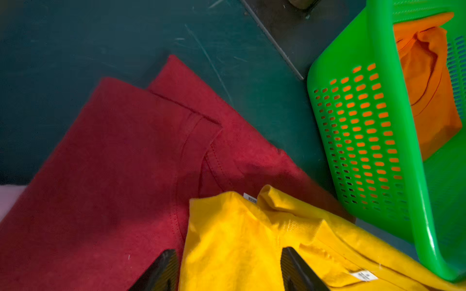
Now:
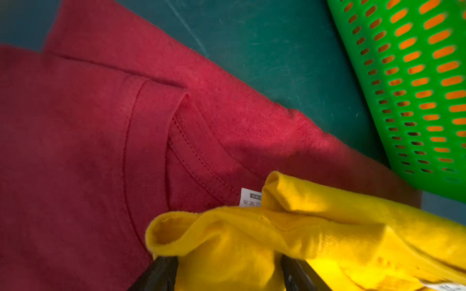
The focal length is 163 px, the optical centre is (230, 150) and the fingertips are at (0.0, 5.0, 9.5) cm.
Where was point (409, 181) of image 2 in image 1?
[347, 209]
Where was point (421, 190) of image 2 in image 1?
[355, 217]
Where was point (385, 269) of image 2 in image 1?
[328, 261]
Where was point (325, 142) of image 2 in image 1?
[297, 173]
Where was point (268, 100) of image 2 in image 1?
[267, 141]
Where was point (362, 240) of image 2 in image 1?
[310, 225]
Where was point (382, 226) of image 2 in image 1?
[321, 219]
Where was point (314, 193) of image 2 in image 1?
[289, 199]
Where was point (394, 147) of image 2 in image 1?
[339, 184]
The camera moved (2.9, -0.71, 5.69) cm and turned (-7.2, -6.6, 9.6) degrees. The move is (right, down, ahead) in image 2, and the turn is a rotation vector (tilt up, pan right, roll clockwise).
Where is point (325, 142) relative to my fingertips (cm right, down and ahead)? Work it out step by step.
Same point in image 1: (297, 173)
Lens distortion: small
Corrected for the turn = (297, 173) rotated by (7.2, 6.6, -9.6) degrees = (321, 139)
Parallax in x = 321 − 325 = -4 px, too small to triangulate
Depth ≈ 12.1 cm
Right of the camera = (x − centre x) × depth / focal length = (325 − 230) × 12.1 / 163 = 7.1 cm
Down from the camera = (y − centre y) × depth / focal length = (142 − 150) × 12.1 / 163 = -0.6 cm
From the fingertips = (right, down, depth) − fingertips = (7.1, -0.6, 12.1) − (0.0, 5.0, 9.5) = (7.1, -5.6, 2.6) cm
Between the fingers? no
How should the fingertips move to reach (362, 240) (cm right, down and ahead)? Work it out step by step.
Same point in image 1: (310, 225)
Lens distortion: small
Corrected for the turn = (310, 225) rotated by (7.2, 6.6, -9.6) degrees = (341, 190)
Parallax in y = 190 − 240 = -50 px
Pixels from centre = 190 − 150 = 40 px
Depth = (focal length × move down − pixels from centre × move ahead) / parallax = (163 × (-0.71) − 40 × 5.69) / (-50) = (-115.73 − 227.6) / (-50) = -343.33 / (-50) = 6.9 cm
Right of the camera ≈ 5.6 cm
Down from the camera ≈ 3.6 cm
From the fingertips = (right, down, depth) − fingertips = (5.6, 3.6, 6.9) − (0.0, 5.0, 9.5) = (5.6, -1.4, -2.6) cm
Between the fingers? no
